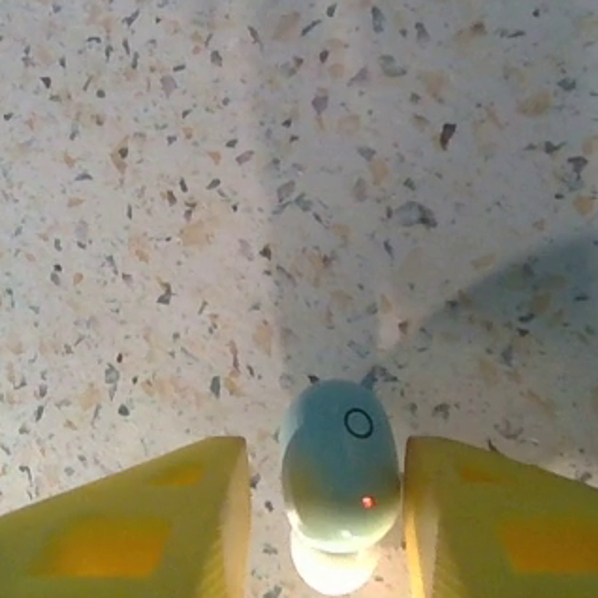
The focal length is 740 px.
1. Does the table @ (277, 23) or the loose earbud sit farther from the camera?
the table
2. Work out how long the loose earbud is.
1.1 inches
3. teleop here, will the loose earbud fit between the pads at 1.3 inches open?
yep
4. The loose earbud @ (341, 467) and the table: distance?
2.6 inches
